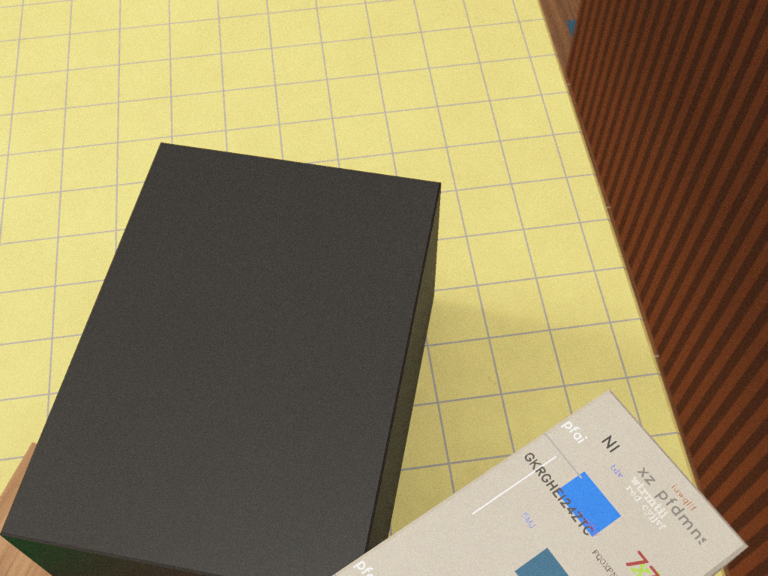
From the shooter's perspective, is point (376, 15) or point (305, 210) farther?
point (376, 15)

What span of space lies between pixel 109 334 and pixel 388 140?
20.6cm

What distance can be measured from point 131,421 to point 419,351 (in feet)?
0.413

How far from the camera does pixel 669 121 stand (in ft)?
3.846

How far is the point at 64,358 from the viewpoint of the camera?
41.1cm

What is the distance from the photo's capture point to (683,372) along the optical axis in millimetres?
1230

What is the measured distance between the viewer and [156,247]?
1.101 ft

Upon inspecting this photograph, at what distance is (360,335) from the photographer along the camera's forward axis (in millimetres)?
315

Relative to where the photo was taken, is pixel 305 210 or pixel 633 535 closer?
pixel 633 535

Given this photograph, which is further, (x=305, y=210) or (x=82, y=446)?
(x=305, y=210)

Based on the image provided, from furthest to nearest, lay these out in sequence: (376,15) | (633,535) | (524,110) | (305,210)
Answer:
(376,15)
(524,110)
(305,210)
(633,535)

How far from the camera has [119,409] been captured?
0.302m

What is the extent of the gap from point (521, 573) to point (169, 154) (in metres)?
0.239

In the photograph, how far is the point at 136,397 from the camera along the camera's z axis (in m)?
0.304

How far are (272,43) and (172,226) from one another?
0.674 feet

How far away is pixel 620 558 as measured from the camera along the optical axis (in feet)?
0.576

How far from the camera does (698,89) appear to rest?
1.073 metres

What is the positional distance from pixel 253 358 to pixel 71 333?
14.4 centimetres

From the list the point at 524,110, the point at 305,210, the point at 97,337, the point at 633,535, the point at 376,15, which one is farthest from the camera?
the point at 376,15

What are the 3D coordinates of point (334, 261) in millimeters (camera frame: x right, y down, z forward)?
(-18, -10, 331)

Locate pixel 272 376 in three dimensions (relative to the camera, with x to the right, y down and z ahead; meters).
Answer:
(-0.037, 0.029, 0.308)

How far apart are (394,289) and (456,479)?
0.326 feet

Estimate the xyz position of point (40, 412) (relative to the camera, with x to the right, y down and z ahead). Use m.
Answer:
(-0.148, 0.054, 0.398)
